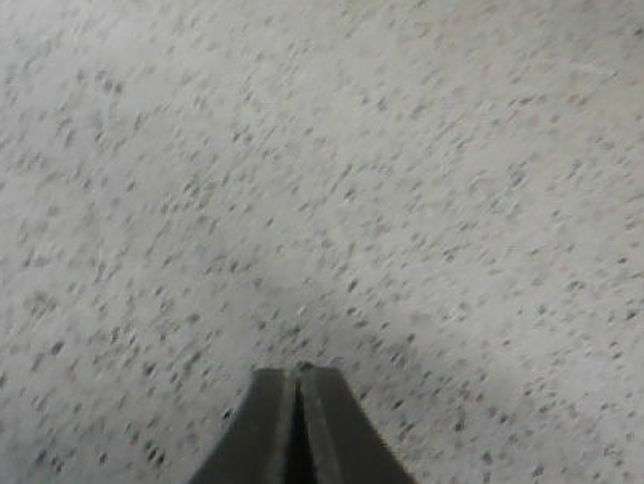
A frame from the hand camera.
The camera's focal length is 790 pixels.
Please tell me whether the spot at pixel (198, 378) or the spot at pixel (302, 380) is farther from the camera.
The spot at pixel (198, 378).
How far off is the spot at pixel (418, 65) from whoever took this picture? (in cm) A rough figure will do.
26 cm.
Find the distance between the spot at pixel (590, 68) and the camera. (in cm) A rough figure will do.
27 cm.
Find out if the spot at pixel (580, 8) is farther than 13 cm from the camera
Yes.
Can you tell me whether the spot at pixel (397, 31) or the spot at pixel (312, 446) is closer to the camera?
The spot at pixel (312, 446).
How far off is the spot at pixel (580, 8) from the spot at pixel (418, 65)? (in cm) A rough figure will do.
7 cm.
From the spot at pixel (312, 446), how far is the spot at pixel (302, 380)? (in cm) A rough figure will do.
2 cm.
